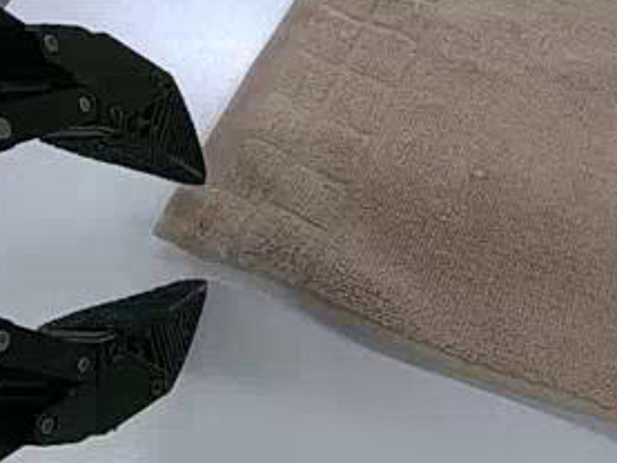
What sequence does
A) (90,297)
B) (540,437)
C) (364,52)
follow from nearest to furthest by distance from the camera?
(540,437), (90,297), (364,52)

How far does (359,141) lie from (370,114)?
1.6 centimetres

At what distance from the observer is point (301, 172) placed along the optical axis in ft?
0.737

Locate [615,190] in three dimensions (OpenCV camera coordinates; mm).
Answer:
(150, -20, 217)

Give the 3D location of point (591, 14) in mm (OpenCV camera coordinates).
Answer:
(163, -126, 259)

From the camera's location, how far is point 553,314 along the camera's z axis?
0.196 metres

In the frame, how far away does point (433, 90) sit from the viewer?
24.0 centimetres

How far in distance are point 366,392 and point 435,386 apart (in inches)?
1.11

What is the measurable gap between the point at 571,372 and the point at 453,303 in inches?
2.21

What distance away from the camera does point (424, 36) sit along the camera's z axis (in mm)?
253

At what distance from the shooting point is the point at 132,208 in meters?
0.225

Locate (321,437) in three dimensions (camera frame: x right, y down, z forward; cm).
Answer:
(0.6, 7.9, 18.5)

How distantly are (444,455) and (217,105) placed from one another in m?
0.187

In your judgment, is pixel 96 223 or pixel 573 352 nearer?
pixel 573 352

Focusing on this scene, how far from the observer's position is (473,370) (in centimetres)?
19.0

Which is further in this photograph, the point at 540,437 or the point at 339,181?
the point at 339,181

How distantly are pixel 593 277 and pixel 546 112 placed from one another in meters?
0.089

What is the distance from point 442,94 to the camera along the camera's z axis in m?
0.239

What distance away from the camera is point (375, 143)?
0.753 ft

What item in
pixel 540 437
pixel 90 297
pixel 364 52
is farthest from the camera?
pixel 364 52

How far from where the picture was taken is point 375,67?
24.6cm

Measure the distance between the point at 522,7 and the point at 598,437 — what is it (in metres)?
0.227
